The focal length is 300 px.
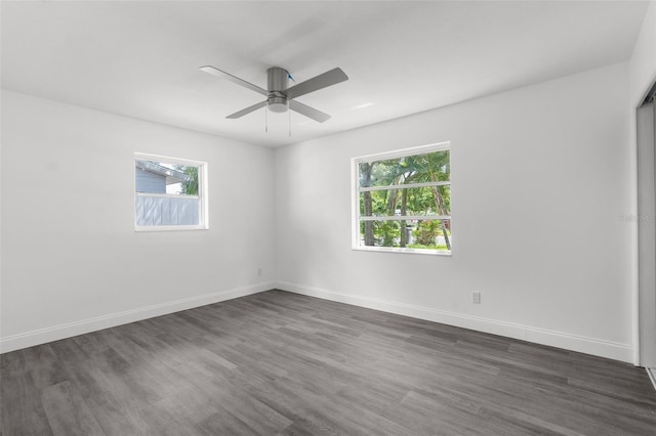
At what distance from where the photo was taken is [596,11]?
202 cm

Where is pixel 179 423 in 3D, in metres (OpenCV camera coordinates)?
(-0.94, 1.30, 1.91)

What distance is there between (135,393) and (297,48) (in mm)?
2921

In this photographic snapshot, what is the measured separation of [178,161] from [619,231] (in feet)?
17.1

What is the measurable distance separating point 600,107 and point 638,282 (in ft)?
5.18

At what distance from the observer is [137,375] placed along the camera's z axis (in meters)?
2.53

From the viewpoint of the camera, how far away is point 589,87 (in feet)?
9.23

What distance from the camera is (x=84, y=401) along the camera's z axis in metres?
2.18

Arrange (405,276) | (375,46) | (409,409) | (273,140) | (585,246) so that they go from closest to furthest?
(409,409) < (375,46) < (585,246) < (405,276) < (273,140)

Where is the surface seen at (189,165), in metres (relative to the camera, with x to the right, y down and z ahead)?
(-2.13, -0.81, 4.63)

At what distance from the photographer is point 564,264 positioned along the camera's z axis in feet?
9.64

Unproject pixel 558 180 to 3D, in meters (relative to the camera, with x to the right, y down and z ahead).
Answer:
(2.27, -0.37, 2.97)

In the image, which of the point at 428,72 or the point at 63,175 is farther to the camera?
the point at 63,175

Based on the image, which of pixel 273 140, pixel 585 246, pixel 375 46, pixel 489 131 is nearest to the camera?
pixel 375 46

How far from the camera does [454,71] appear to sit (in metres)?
2.79

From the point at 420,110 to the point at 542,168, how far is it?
59.4 inches

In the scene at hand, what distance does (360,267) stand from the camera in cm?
450

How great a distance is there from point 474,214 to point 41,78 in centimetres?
459

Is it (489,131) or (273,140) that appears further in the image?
(273,140)

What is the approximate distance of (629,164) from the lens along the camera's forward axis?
265cm

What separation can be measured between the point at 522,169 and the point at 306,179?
10.4 feet

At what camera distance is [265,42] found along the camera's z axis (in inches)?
90.6

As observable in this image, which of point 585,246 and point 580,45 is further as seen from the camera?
point 585,246
